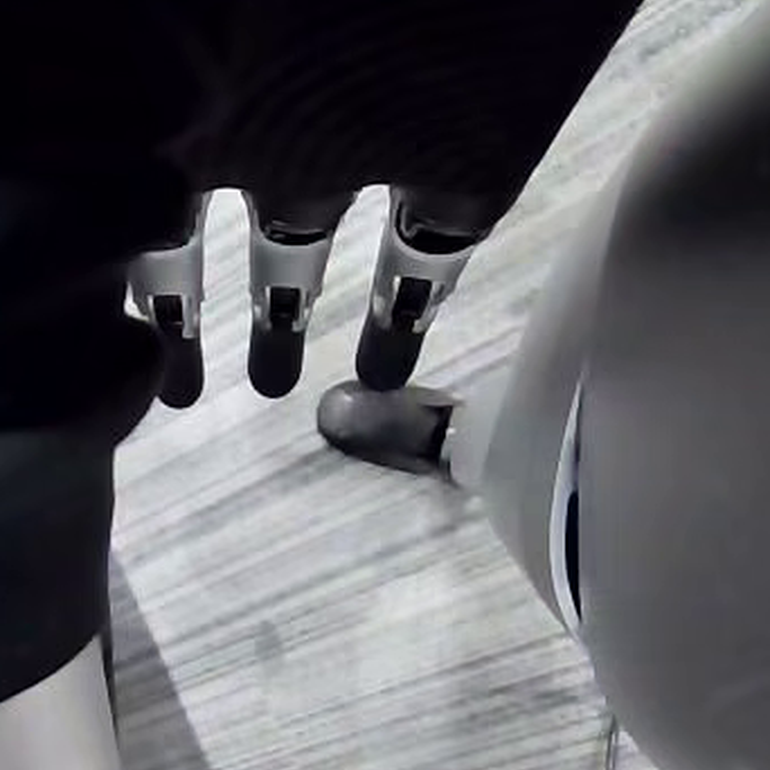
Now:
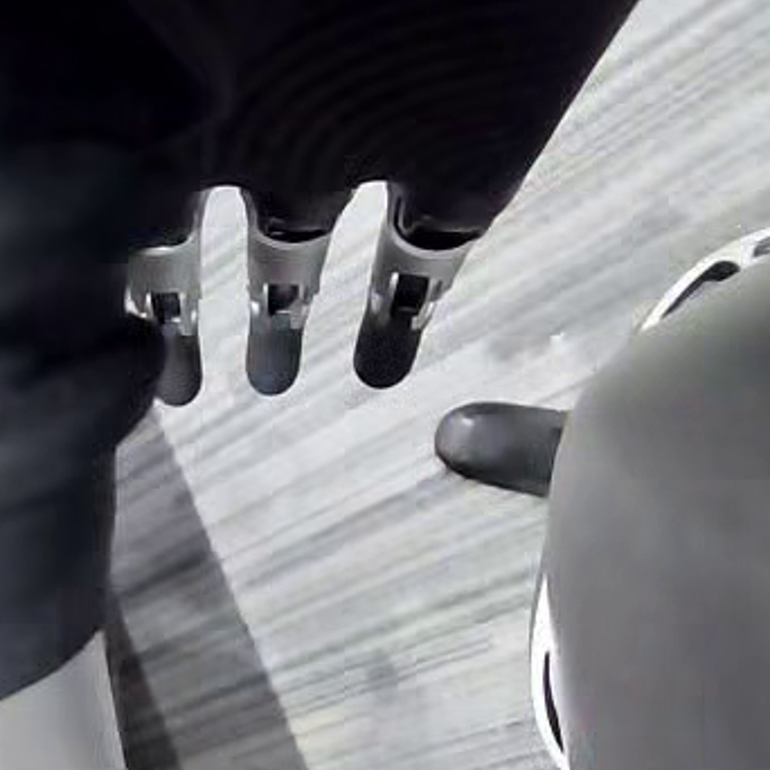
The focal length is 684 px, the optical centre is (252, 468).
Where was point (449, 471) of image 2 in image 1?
[330, 447]
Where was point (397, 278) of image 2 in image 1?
on the gripper
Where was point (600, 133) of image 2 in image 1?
hidden
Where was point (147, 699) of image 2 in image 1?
hidden
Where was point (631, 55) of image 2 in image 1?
hidden
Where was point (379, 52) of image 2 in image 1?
on the gripper
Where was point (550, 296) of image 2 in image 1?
hidden
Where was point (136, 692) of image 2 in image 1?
hidden
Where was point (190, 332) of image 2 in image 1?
on the gripper
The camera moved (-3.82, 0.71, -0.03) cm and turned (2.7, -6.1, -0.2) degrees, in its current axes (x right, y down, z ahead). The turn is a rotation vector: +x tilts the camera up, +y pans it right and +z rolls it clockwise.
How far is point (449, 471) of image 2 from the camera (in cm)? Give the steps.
In image 1: (330, 447)
Lens distortion: small
Corrected for the turn = (330, 447) rotated by (-2.7, 6.1, 0.2) degrees = (405, 480)
Disparity in x = 405 - 449 = -44 px
Pixels from centre = 405 - 252 = 153 px
Depth = (focal length * move right - pixels from centre * move ahead) / disparity = (684 * (-3.82) - 153 * (-0.03)) / (-44) = (-2612.88 - (-4.59)) / (-44) = -2608.29 / (-44) = 59.3 cm
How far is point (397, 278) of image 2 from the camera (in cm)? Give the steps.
In image 1: it moves with the camera, so can't triangulate
Depth ~ 15.0 cm
